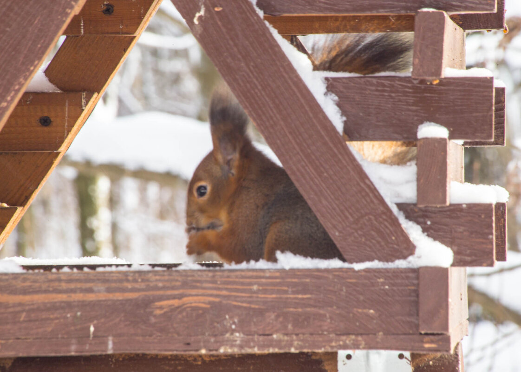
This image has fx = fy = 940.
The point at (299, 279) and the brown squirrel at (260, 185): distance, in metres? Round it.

0.20 m

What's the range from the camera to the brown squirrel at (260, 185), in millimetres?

687 mm

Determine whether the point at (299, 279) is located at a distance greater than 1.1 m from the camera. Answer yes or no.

no

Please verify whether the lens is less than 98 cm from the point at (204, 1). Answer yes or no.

yes

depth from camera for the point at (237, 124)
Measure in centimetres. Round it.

68 cm

